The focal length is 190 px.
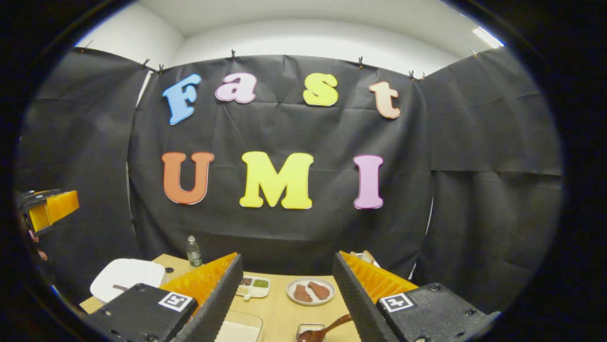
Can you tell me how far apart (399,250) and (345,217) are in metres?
0.446

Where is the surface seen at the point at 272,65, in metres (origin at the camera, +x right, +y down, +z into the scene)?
(-0.177, -0.756, 0.986)

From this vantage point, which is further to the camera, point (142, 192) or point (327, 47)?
point (327, 47)

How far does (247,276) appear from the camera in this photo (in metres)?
0.692

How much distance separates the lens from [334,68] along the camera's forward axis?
1033 millimetres

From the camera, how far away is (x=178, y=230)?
75.0 cm

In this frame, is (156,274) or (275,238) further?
(275,238)

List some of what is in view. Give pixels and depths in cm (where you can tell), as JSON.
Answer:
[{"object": "round plate", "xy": [310, 291], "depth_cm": 60.9}, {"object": "small divided dish", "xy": [253, 286], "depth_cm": 61.6}, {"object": "clear bottle", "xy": [194, 252]}]

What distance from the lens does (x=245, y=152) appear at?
0.897 m

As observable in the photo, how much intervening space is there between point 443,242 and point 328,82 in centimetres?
127.3

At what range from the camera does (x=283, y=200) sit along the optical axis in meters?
0.902

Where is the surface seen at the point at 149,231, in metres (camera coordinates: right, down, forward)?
(-0.814, 0.347, 0.684)

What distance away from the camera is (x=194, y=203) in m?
0.805

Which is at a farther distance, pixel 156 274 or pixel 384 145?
pixel 384 145

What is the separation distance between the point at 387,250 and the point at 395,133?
30.57 inches

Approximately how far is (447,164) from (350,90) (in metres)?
0.770

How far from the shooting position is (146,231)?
673 millimetres

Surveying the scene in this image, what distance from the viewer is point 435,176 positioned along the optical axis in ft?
3.157
